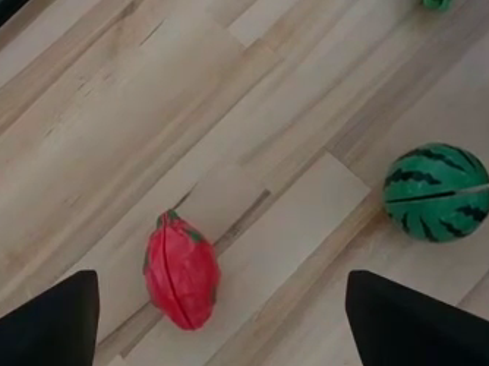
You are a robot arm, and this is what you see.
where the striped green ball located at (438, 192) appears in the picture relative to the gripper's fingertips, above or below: Above.
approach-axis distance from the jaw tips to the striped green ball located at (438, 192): 171 mm.
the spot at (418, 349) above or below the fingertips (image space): Below.
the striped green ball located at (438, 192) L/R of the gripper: Right.
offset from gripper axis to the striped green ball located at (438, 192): Right: 140 mm; down: 27 mm.
